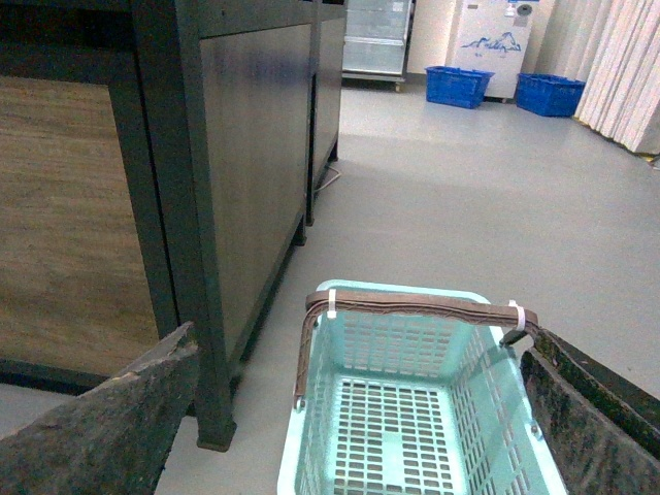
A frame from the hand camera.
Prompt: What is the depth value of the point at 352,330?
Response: About 0.718 m

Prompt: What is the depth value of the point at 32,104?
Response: About 0.401 m

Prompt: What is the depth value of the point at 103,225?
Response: About 0.465 m

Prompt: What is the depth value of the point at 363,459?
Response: About 0.639 m

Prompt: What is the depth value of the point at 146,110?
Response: About 0.379 m

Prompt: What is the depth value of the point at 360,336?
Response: About 0.725 m

